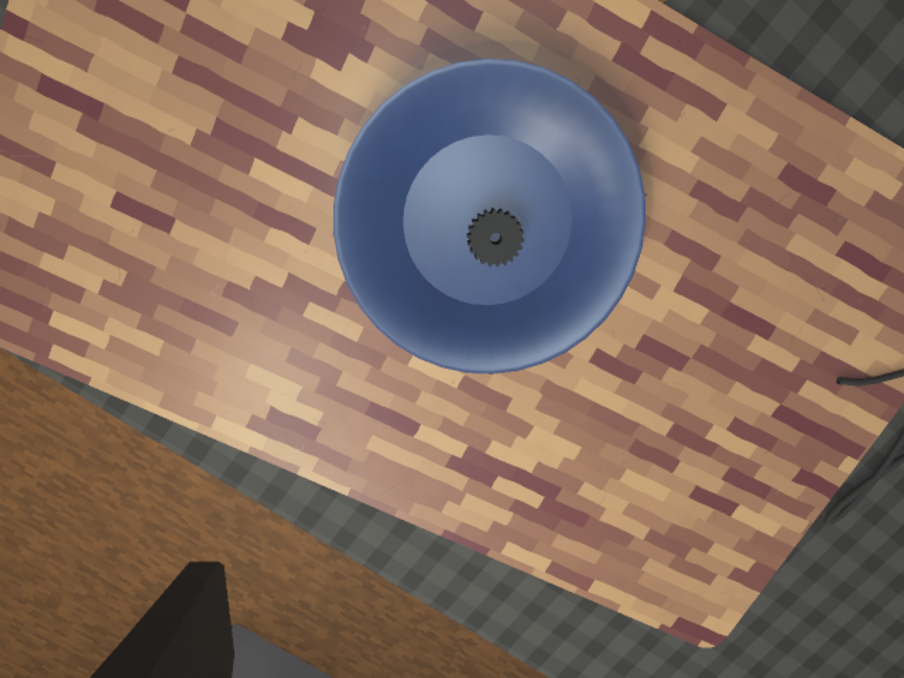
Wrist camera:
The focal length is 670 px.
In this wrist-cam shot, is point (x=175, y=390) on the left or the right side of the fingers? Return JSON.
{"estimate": "left"}
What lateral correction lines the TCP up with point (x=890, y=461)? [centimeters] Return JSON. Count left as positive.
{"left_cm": -25.0}
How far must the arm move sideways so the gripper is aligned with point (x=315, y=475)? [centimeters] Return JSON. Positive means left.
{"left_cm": 10.5}
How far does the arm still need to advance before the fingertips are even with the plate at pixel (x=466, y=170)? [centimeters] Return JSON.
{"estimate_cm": 29.4}
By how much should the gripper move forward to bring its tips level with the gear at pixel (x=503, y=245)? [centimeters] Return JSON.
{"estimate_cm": 28.3}
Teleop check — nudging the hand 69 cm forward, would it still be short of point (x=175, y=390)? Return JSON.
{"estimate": false}
